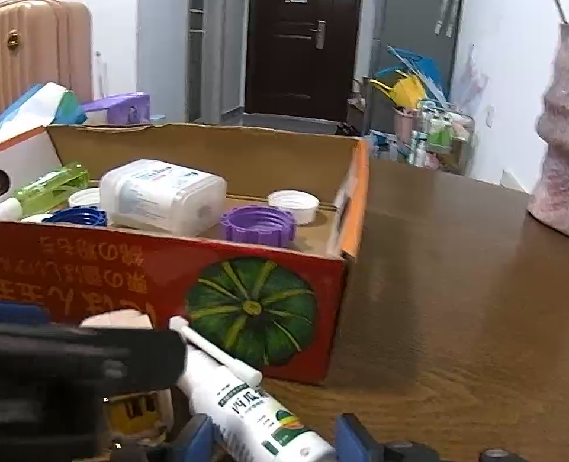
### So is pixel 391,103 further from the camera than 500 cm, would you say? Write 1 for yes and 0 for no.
0

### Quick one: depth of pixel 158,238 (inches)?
About 7.1 in.

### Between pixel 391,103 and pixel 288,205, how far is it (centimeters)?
Approximately 270.4 cm.

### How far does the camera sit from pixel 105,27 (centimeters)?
Maybe 252.8 cm.

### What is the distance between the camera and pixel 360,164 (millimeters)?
Approximately 297 mm.

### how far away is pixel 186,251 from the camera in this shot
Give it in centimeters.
Estimated at 18.1 cm.

